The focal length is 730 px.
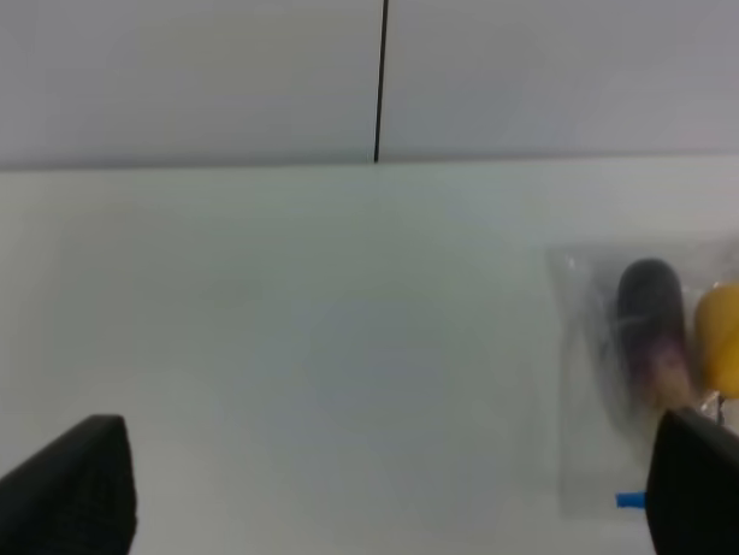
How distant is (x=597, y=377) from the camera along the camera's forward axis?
518mm

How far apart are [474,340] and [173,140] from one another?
1.044ft

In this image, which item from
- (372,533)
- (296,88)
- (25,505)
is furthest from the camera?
(296,88)

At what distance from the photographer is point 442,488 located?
0.459 metres

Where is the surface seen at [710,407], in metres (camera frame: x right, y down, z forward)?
(0.239, 0.091, 0.514)

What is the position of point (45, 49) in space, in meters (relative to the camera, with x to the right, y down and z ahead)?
(-0.247, -0.173, 0.565)

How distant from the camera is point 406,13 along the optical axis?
0.564 meters

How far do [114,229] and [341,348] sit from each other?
21.8 cm

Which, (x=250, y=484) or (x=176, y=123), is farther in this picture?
(x=176, y=123)

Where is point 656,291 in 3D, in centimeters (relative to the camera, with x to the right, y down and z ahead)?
(21.7, 1.1, 55.3)

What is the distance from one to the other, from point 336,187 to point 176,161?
149 mm

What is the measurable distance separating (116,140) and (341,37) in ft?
0.718

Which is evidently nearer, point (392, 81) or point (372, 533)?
point (372, 533)

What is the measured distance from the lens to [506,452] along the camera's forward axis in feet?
1.565

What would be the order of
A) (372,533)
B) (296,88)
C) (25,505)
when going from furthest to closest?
1. (296,88)
2. (372,533)
3. (25,505)

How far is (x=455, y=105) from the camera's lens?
0.637m

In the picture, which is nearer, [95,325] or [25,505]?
[25,505]

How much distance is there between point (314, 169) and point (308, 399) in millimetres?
240

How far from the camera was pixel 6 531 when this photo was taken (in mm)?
86

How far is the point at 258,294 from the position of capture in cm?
55.6

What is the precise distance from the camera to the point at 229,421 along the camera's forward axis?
1.586 ft

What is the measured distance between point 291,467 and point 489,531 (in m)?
0.128

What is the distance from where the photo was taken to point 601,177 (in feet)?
2.180
